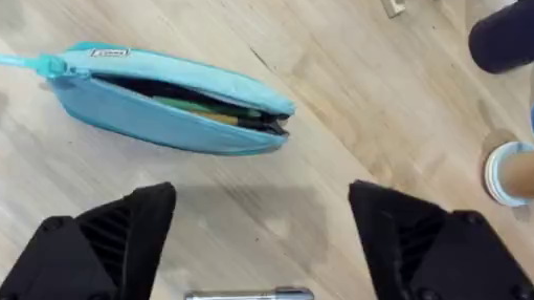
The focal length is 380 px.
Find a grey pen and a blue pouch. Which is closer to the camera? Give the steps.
Grey pen: pixel (288, 295), depth ≈ 42.5 cm
Blue pouch: pixel (148, 81), depth ≈ 34.9 cm
Compare the depths: 34.9 < 42.5
Closer: blue pouch
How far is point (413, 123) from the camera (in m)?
0.470
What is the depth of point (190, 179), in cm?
41.4
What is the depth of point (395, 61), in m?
0.469
